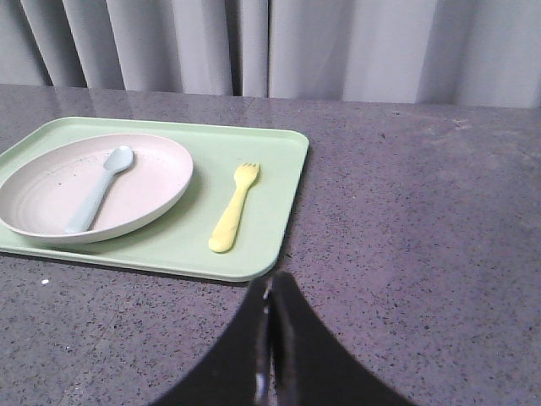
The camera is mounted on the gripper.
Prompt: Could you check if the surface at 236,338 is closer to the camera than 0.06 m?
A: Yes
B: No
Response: B

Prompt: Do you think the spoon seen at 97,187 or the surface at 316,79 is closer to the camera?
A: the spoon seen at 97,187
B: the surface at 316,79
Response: A

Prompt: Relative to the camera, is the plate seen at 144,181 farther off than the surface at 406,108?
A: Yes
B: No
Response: B

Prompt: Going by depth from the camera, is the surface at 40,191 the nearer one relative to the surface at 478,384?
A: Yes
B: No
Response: B

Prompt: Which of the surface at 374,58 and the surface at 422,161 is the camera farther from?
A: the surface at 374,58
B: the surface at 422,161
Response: A

